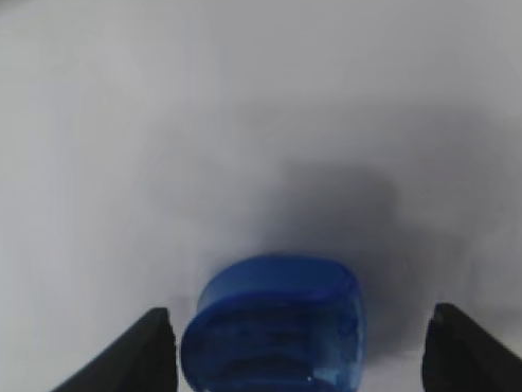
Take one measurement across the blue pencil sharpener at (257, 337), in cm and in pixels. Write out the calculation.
Real size ≈ 4.0 cm
Opposite edges: (187, 329), (363, 349)
Size in the image = √((363 - 187)² + (349 - 329)²) = 177 px
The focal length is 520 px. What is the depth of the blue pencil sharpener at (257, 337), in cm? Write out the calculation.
Distance = focal length × real size / size in the image = 520 × 4.0 / 177 = 11.8 cm
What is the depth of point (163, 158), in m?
0.120
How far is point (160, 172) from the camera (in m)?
0.121
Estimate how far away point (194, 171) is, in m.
0.120
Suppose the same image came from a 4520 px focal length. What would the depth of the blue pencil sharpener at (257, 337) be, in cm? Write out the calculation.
Distance = focal length × real size / size in the image = 4520 × 4.0 / 177 = 102.1 cm
